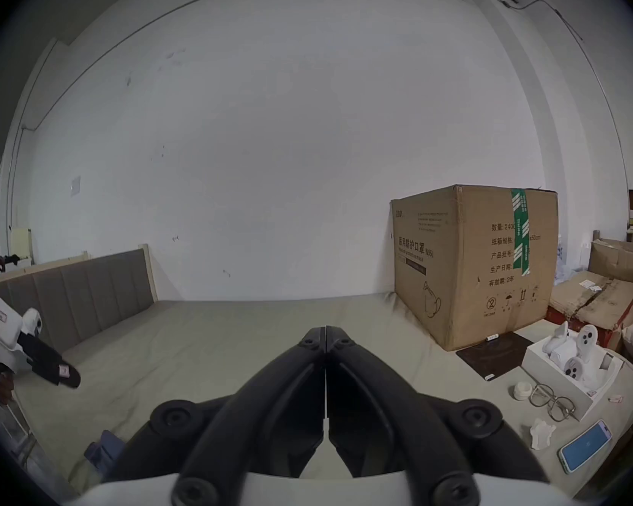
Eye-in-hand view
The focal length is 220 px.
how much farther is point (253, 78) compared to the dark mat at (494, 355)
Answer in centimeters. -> 54
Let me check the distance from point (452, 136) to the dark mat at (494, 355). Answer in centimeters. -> 118
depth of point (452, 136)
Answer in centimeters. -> 100
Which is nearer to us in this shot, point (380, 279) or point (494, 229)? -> point (494, 229)
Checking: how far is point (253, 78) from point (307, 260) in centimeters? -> 115
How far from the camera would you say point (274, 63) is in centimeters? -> 96
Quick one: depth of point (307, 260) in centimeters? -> 114
